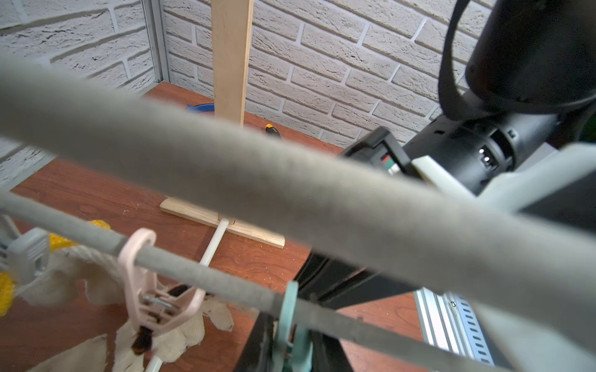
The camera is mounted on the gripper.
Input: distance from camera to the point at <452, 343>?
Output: I'd estimate 0.37 m.
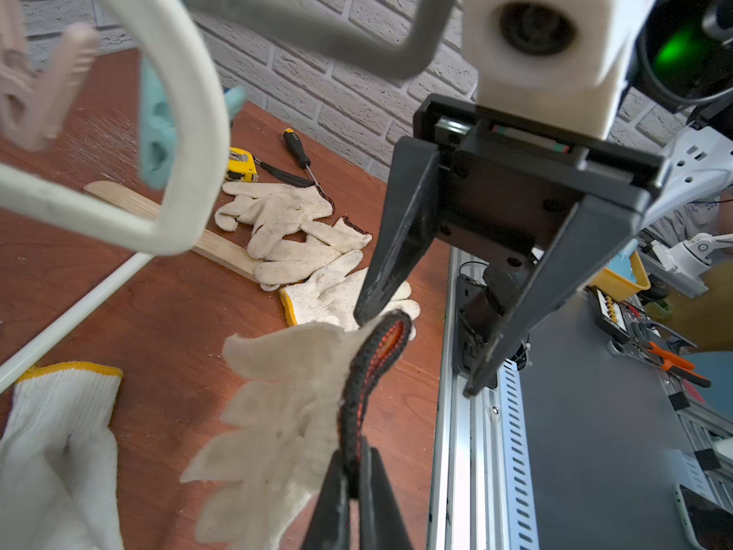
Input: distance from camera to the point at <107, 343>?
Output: I'd estimate 0.28 m.
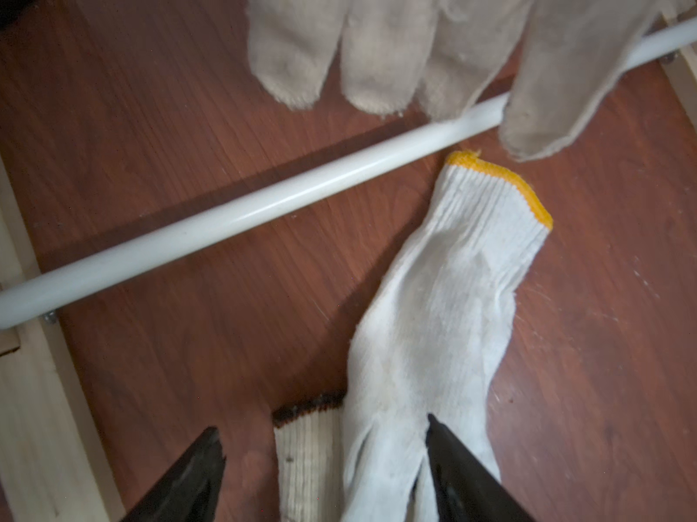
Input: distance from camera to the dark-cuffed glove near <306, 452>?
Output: I'd estimate 0.12 m.
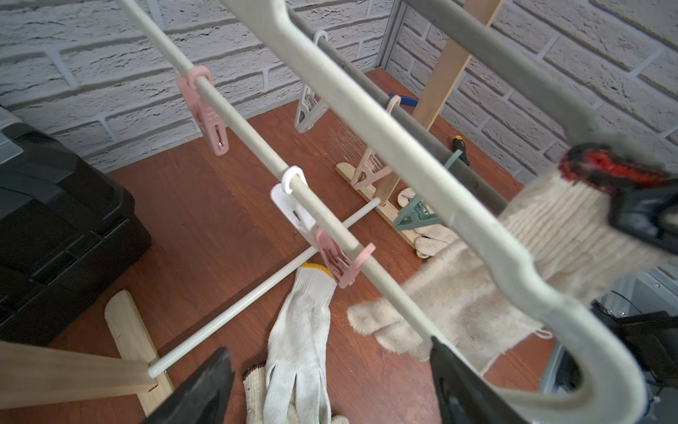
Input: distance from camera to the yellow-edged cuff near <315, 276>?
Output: I'd estimate 0.37 m.
